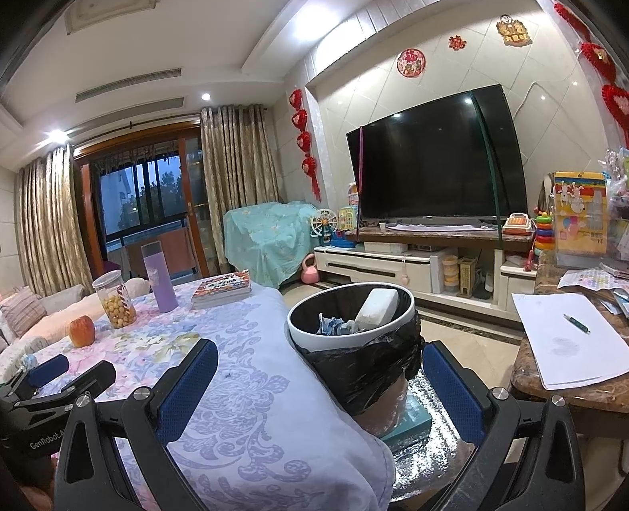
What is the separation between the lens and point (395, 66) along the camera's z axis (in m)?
1.37

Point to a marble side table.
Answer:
(553, 391)

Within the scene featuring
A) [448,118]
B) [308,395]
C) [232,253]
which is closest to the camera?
[308,395]

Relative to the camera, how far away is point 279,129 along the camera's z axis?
2.89 m

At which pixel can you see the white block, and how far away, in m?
[377,305], 0.356 m

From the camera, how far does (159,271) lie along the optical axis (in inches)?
22.58

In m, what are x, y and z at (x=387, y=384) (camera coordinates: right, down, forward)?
(0.101, 0.179, 0.299)

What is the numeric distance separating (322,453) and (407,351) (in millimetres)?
186

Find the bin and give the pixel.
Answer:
[303, 337]

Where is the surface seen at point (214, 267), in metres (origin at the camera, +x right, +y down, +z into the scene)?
(-1.234, 0.132, 2.872)

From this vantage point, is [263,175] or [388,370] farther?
[263,175]

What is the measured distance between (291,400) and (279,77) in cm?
311.3

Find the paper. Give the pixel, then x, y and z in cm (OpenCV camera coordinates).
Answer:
(333, 325), at (3.1, 11.0, 37.8)

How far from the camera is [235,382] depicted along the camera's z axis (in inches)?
11.33

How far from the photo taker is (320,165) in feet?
7.48

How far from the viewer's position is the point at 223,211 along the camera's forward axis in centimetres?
272.6

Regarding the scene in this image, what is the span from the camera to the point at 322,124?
2.23m

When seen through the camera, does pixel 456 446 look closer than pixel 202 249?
Yes

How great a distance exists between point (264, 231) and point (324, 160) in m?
0.90

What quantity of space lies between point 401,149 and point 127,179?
404.1cm

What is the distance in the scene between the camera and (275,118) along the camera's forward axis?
2882 millimetres
